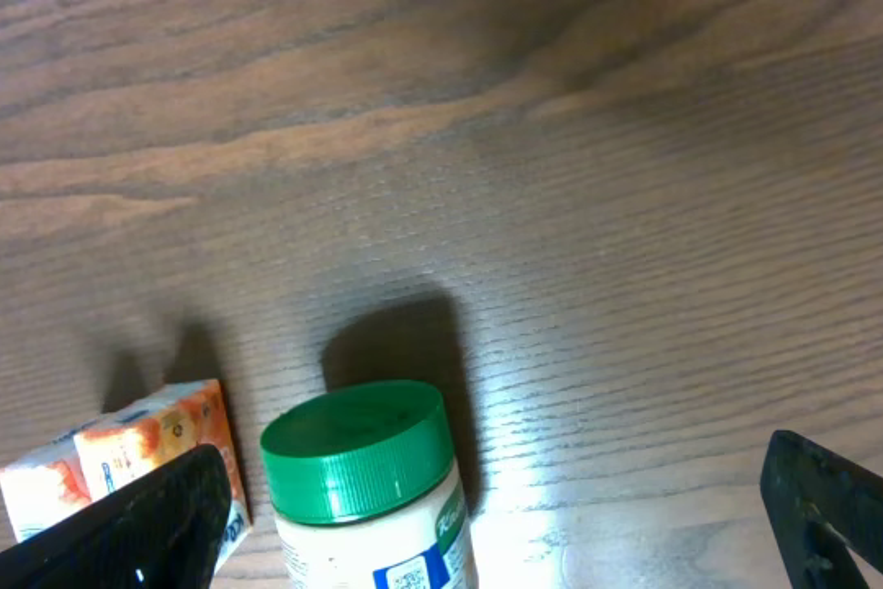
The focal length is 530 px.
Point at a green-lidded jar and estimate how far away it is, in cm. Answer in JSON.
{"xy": [355, 449], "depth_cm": 15.9}
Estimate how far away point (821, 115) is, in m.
0.19
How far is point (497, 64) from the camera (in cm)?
19.8
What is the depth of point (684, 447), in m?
0.22
